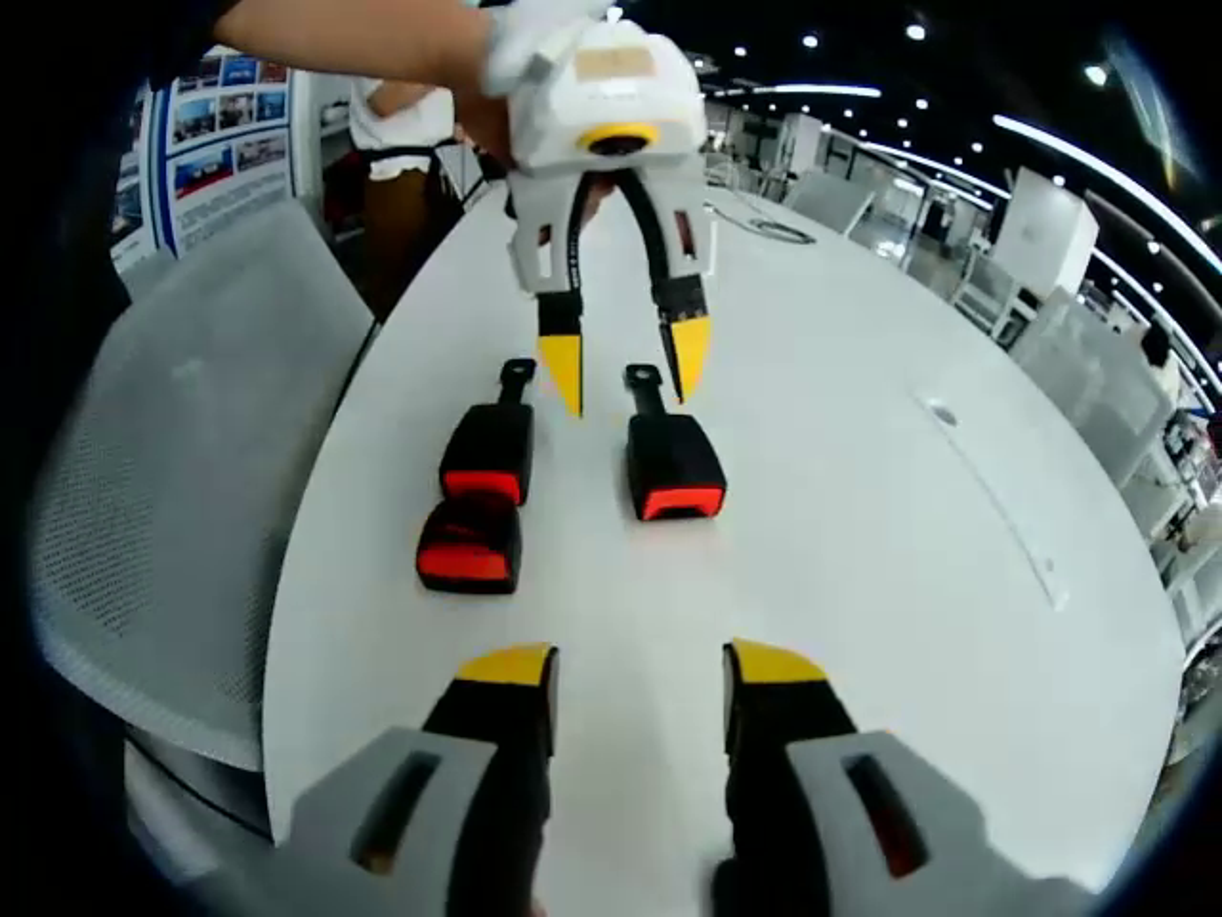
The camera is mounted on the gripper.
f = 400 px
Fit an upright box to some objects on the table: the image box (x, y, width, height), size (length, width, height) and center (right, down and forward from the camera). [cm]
- black seat belt buckle: [416, 491, 105, 103]; [5.1, 4.8, 3.0]; [-7.0, 4.4, 19.3] cm
- black seat belt buckle: [624, 365, 103, 157]; [15.0, 4.9, 2.9]; [2.6, -2.4, 26.6] cm

